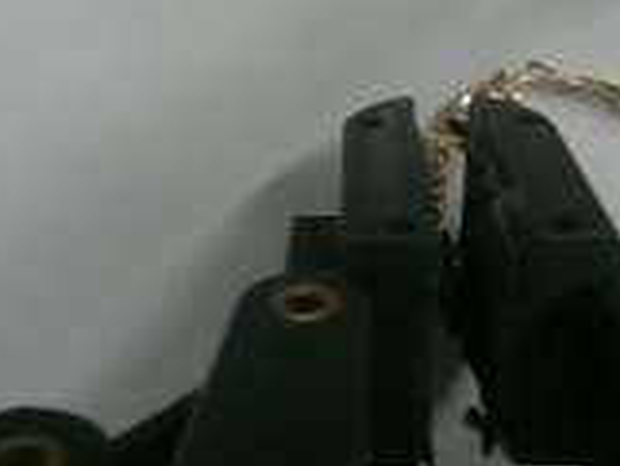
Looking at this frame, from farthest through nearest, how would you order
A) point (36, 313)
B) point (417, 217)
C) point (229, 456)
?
point (36, 313) → point (417, 217) → point (229, 456)

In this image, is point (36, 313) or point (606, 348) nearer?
point (606, 348)

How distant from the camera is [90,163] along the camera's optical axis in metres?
0.118

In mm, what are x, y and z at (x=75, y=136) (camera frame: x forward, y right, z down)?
(120, -33, -14)

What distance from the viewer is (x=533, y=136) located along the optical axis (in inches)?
3.51

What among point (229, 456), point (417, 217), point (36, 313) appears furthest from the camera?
point (36, 313)

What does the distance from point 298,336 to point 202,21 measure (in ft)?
0.238

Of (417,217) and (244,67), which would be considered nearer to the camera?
(417,217)

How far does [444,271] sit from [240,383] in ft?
0.127

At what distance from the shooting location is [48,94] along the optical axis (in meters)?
0.122

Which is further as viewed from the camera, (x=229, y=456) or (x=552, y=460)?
(x=552, y=460)

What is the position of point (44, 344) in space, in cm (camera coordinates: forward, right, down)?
(11.0, -3.3, 1.4)

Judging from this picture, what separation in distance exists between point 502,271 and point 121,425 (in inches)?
2.10

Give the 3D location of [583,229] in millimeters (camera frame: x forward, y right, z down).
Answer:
(74, 25, 0)

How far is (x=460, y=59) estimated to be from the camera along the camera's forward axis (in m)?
0.122

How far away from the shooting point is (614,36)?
0.122 metres

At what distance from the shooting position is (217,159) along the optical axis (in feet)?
0.386

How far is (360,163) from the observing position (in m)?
0.087

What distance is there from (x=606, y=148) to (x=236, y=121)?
0.173ft

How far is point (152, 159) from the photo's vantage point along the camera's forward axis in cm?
11.8

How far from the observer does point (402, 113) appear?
9.8cm
